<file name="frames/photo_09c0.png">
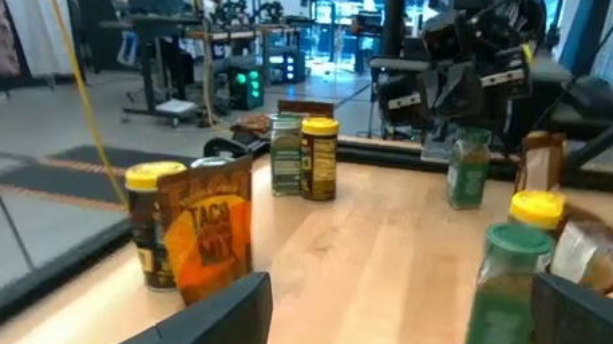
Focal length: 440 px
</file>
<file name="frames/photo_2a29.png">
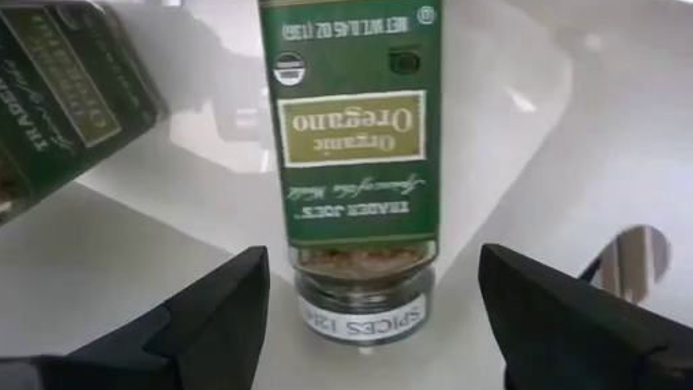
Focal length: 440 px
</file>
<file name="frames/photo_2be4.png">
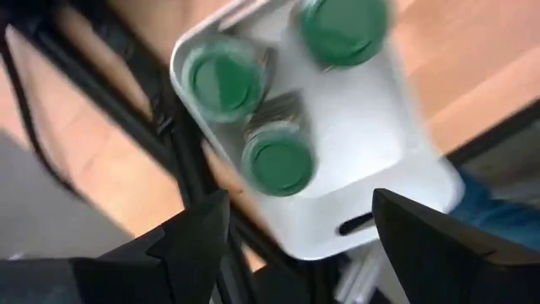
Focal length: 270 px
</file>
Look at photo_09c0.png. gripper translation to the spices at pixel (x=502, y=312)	0.085m to the right, 0.101m down, 0.158m forward
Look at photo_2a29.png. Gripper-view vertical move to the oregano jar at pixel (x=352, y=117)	up
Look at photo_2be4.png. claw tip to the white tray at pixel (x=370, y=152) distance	0.183m
